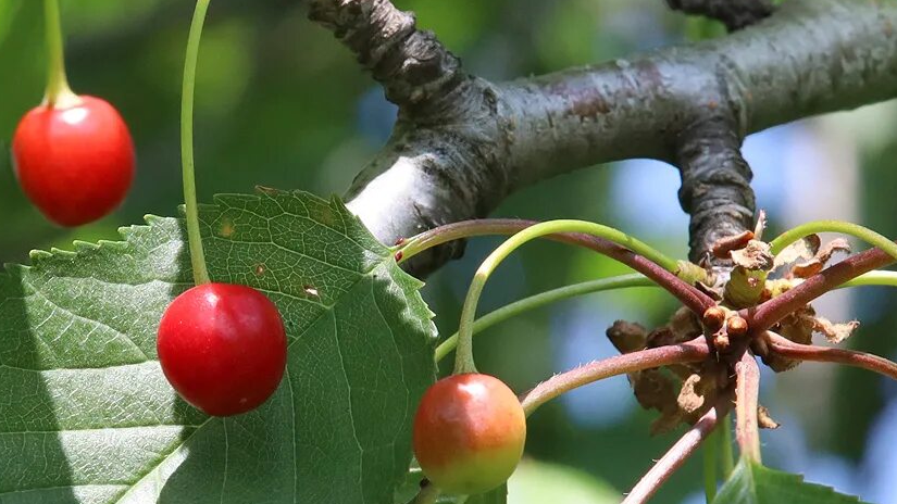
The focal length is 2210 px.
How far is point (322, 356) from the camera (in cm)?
25.0
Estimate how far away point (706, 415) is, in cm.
27.1
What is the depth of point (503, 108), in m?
0.303
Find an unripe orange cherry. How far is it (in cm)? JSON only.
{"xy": [469, 435], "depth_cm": 23.7}
